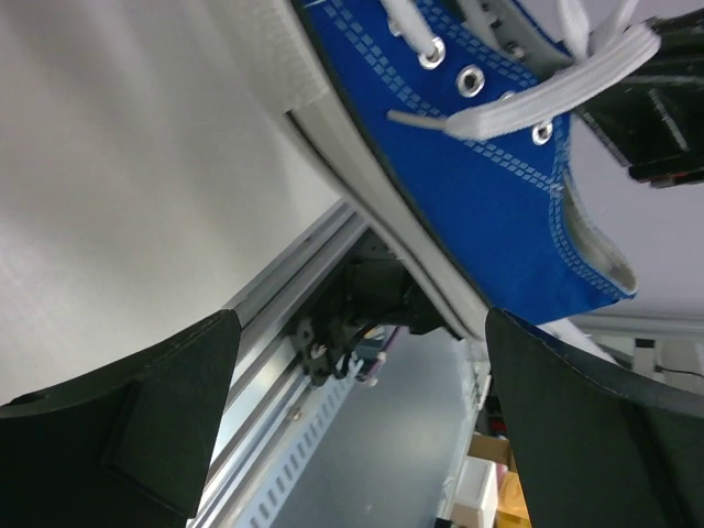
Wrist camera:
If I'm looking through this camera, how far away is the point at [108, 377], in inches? 3.4 in.
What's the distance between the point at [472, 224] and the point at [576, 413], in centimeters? Close to 9.1 cm.
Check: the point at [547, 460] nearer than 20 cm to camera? yes
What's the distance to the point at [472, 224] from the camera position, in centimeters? The depth is 16.5 cm.
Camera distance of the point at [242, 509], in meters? 0.294 m.
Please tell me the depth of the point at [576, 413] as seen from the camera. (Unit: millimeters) Roughly 85 mm.
